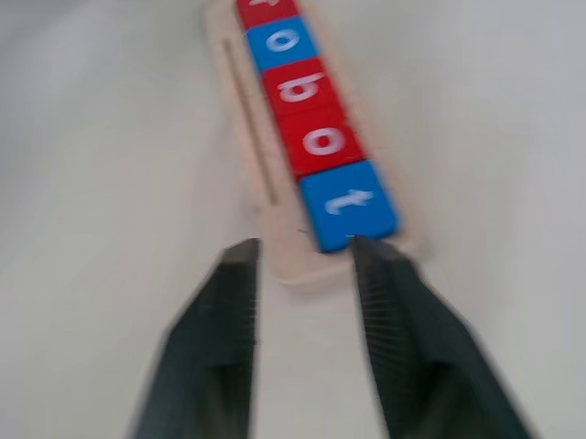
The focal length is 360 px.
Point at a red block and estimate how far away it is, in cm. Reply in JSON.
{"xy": [320, 142], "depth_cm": 15.7}
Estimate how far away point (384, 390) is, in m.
0.07
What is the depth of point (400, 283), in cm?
7.1
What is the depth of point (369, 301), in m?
0.08
